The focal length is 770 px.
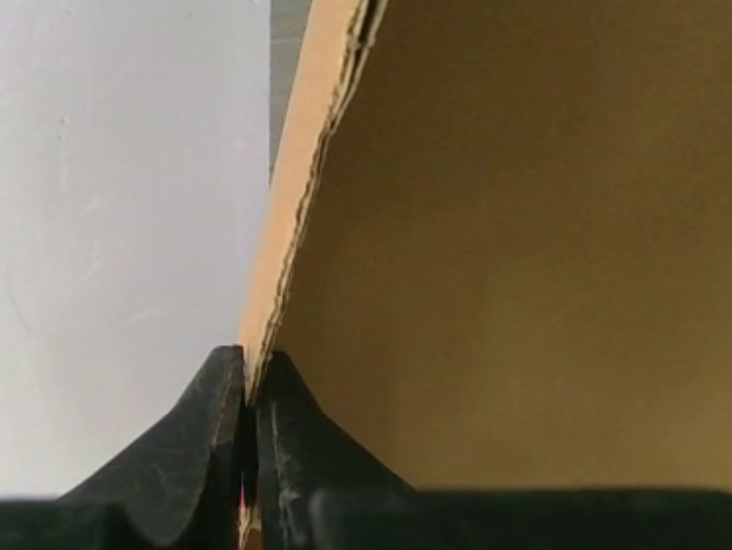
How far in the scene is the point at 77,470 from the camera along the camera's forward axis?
0.734 m

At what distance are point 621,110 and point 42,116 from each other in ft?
1.872

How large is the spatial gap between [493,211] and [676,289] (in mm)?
56

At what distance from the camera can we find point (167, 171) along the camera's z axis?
2.251 ft

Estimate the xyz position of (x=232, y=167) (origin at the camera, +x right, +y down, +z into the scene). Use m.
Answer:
(-0.126, -0.100, 0.713)

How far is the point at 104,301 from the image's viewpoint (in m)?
0.696

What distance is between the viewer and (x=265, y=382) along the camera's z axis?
0.393 feet

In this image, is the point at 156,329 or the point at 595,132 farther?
the point at 156,329

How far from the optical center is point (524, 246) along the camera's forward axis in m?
0.180

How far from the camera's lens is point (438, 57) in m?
0.150

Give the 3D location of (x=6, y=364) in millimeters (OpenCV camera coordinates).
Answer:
(-329, 83, 671)

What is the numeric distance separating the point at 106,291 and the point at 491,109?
1.964 feet

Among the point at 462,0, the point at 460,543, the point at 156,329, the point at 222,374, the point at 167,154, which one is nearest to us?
the point at 460,543

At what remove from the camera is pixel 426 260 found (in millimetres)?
175

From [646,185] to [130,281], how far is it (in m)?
0.594

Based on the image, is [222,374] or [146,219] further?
[146,219]

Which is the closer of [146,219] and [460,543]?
[460,543]

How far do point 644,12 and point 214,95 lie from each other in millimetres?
573

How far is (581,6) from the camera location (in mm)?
152

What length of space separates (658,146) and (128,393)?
649 millimetres

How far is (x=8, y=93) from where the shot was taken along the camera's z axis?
60.6cm

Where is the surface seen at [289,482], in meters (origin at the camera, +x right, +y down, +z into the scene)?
(-0.008, 0.022, 0.083)

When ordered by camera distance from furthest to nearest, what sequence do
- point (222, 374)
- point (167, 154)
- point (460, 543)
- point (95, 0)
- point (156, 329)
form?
1. point (156, 329)
2. point (167, 154)
3. point (95, 0)
4. point (222, 374)
5. point (460, 543)
